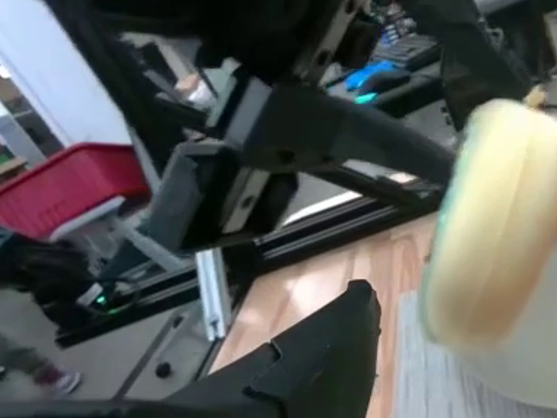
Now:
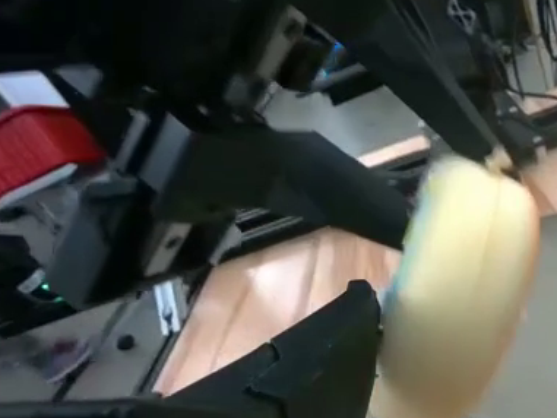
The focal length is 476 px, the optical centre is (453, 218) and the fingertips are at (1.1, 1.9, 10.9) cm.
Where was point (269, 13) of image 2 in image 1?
out of view
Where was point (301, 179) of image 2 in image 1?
[364, 128]
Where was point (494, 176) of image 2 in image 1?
[531, 109]
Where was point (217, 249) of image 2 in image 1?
[280, 220]
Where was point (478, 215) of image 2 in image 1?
[515, 145]
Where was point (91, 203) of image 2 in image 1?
[187, 158]
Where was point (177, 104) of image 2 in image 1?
[264, 70]
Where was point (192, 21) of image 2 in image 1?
out of view
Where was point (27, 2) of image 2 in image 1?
out of view
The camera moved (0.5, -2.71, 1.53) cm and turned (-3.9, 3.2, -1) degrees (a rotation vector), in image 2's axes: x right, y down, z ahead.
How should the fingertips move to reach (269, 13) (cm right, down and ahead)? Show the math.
Match in image 1: out of view, so can't triangulate
Estimated depth ≈ 12.7 cm
Right of the camera = (x − centre x) × depth / focal length = (269 − 453) × 12.7 / 476 = -4.9 cm
Down from the camera = (y − centre y) × depth / focal length = (13 − 218) × 12.7 / 476 = -5.5 cm
From the fingertips = (right, down, depth) − fingertips = (-4.9, -5.5, 12.7) − (1.1, 1.9, 10.9) = (-6.0, -7.4, 1.8) cm
Between the fingers? no
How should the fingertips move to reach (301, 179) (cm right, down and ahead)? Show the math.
Match in image 1: (364, 128)
Lens distortion: small
Corrected for the turn = (364, 128) rotated by (3.9, -3.2, 1) degrees = (336, 91)
Disparity in y = 91 − 179 = -88 px
Pixels from centre = 91 − 218 = -127 px
Depth = (focal length × move down − pixels from centre × move ahead) / disparity = (476 × (-2.71) − (-127) × 1.53) / (-88) = (-1289.96 − (-194.31)) / (-88) = -1095.65 / (-88) = 12.5 cm
Right of the camera = (x − centre x) × depth / focal length = (301 − 453) × 12.5 / 476 = -4.0 cm
Down from the camera = (y − centre y) × depth / focal length = (179 − 218) × 12.5 / 476 = -1.0 cm
From the fingertips = (right, down, depth) − fingertips = (-4.0, -1.0, 12.5) − (1.1, 1.9, 10.9) = (-5.1, -2.9, 1.6) cm
Between the fingers? no
